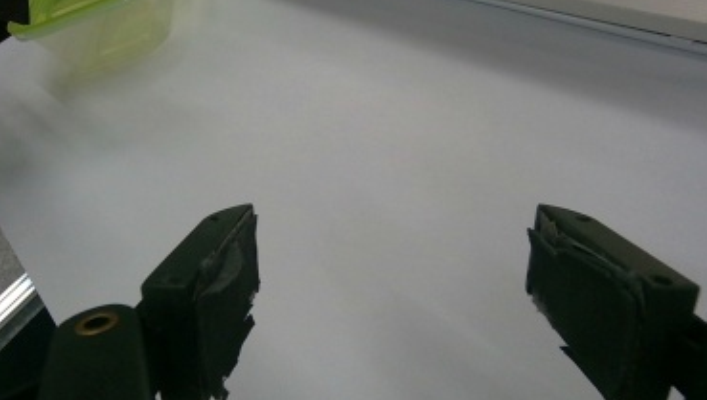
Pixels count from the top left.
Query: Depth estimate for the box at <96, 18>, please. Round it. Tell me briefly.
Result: That's 30 cm.
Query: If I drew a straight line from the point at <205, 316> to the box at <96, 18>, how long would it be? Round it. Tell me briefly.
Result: I'd say 31 cm.
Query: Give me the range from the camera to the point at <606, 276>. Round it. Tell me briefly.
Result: Its depth is about 6 cm.
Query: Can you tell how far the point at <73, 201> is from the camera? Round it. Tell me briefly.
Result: Close to 26 cm.
